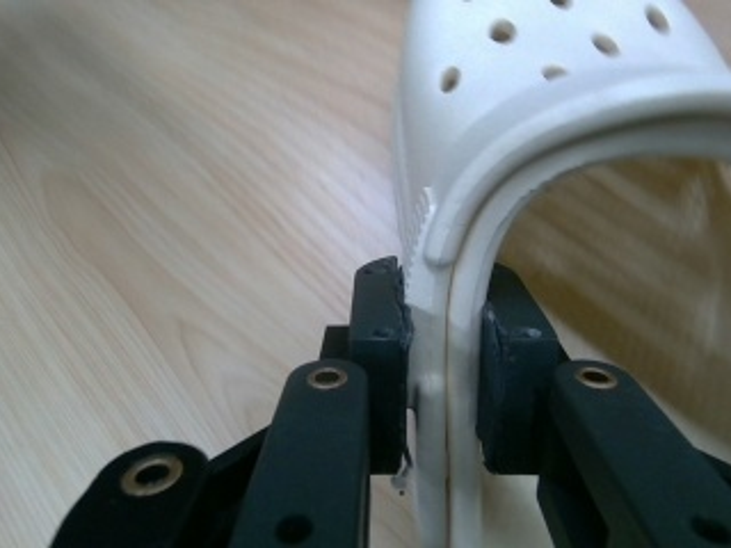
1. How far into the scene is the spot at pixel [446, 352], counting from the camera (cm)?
8.7
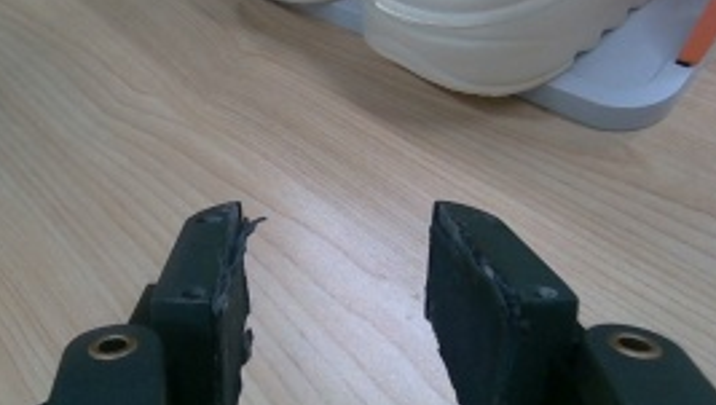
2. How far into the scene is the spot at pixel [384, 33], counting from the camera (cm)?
22.1
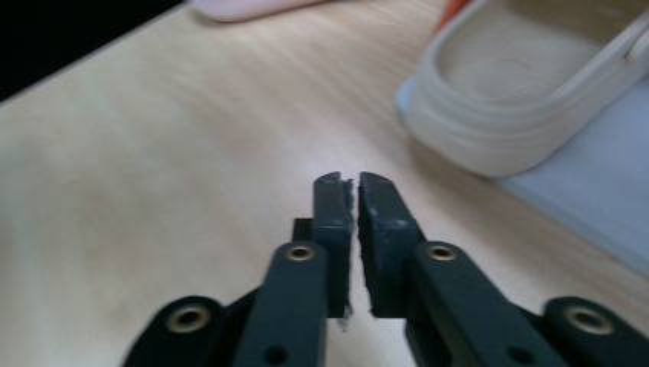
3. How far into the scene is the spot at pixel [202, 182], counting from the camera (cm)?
23.1
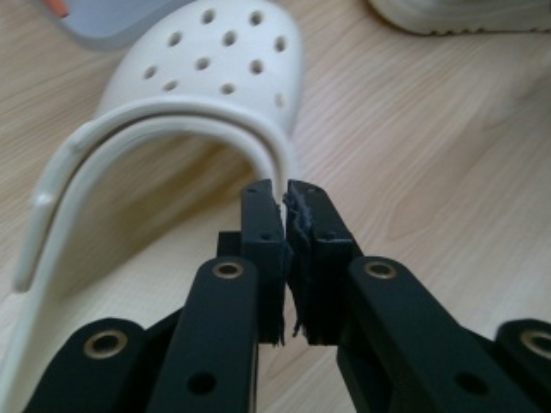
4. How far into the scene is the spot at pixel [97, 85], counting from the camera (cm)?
22.6
